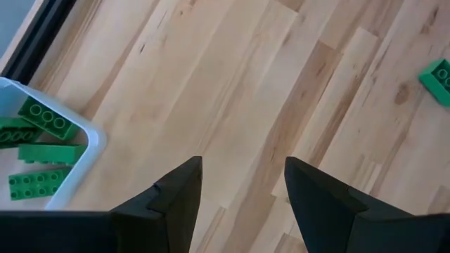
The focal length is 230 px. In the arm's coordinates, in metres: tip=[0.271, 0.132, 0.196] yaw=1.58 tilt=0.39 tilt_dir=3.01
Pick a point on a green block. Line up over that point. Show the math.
Green block: pixel (36, 113)
Where the gripper would land: (225, 147)
Gap right in the image ~ -0.239 m
Gap up in the image ~ 0.045 m
Image right, in the arm's axes = (cos(yaw), sin(yaw)) = (cos(1.58), sin(1.58)) = (-0.009, 1.000)
Image up, in the arm's axes = (-sin(yaw), cos(yaw)) = (-1.000, -0.009)
Move = gap right * image right + gap up * image up = -0.239 * (-0.009, 1.000) + 0.045 * (-1.000, -0.009) = (-0.043, -0.239) m
Goal = tip + move = (0.271, 0.132) + (-0.043, -0.239) = (0.228, -0.107) m
Length of the move = sqrt((-0.043)**2 + (-0.239)**2) = 0.243 m
Already lined up (within 0.02 m)? 0.243 >= 0.02, so no
